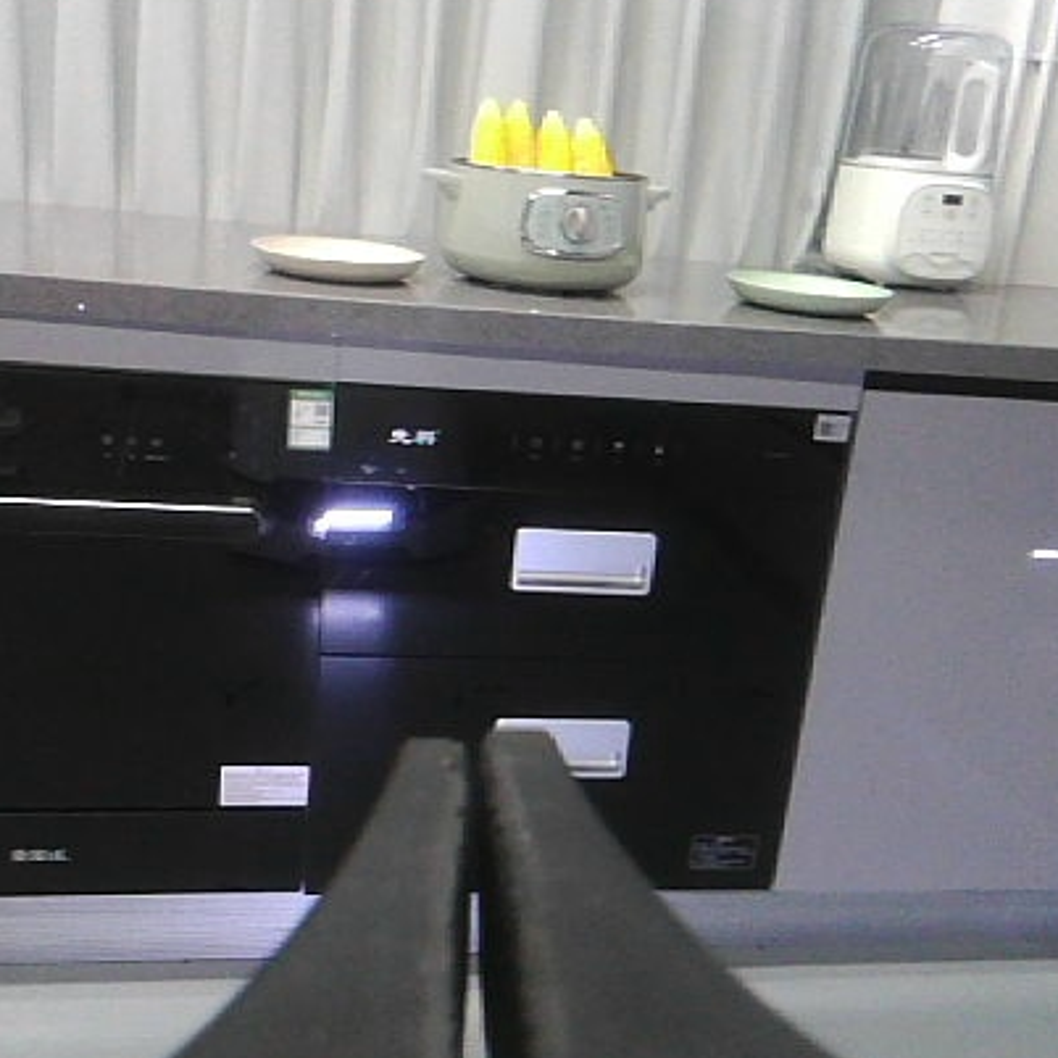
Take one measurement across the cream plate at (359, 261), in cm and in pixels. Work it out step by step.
Real span ~ 18.1 cm
Opposite edges: (255, 253), (420, 267)
Span in pixels = sqrt((420 - 255)**2 + (267 - 253)**2) = 166 px
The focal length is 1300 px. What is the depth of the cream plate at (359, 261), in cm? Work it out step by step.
Distance from the camera = focal length * real span / span in pixels = 1300 * 18.1 / 166 = 141.7 cm
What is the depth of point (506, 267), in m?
1.465
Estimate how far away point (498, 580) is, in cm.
142.8
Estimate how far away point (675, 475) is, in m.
1.423
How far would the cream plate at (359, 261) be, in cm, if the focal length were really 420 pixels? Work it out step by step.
Distance from the camera = focal length * real span / span in pixels = 420 * 18.1 / 166 = 45.8 cm
